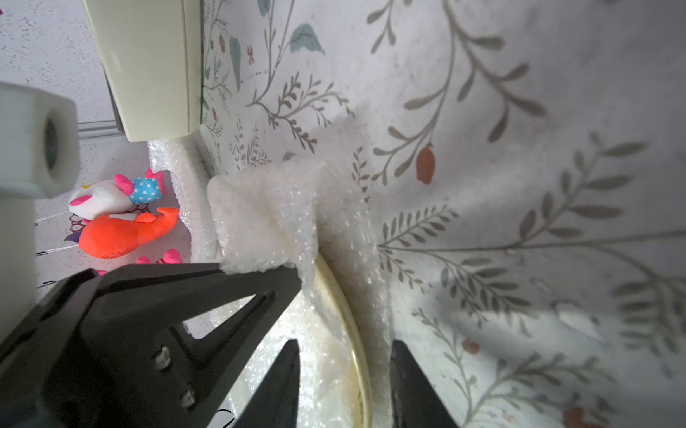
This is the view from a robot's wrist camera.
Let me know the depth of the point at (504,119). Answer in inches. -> 2.5 in.
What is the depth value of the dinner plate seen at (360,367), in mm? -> 128 mm.
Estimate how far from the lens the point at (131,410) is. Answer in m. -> 0.094 m.
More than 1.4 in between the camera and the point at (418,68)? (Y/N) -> Y.
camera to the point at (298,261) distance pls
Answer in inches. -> 5.3 in.
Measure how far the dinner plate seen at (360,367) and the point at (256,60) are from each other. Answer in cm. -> 16.9 cm.
